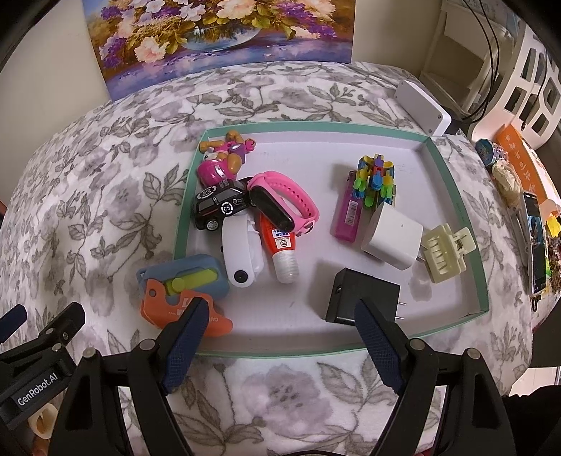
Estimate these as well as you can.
Question: How far is the blue-and-orange cutter located at column 184, row 286 from where the picture was taken? Use millimetres. Reply in plain English.
Answer: The depth is 143mm.

Question: Distance of the white box located at column 422, row 106 from the lens? Use millimetres. Reply in plain English.
Answer: It's about 263mm away.

Question: I want to know how far the blue-and-orange cutter located at column 184, row 286 is from the white charger located at column 392, row 239. Use millimetres. Reply in plain English.
Answer: I get 157mm.

Question: I need to know: is point column 240, row 367 nearer the camera than point column 115, row 290 is? (Y/N)
Answer: Y.

Question: Tell me the distance from the camera to the white charger located at column 392, row 239. Use millimetres. Reply in plain English.
Answer: The depth is 151mm.

Question: what is distance of the pink lighter located at column 347, row 210 to the camera
Use millimetres. Reply in plain English.
Answer: Estimated at 198mm.

Question: Find the depth of the black toy car located at column 222, row 205. Use millimetres. Reply in plain English.
Answer: About 182mm.

Question: Is the black charger located at column 353, row 294 more distant from the camera than 300mm? (Y/N)
Answer: N.

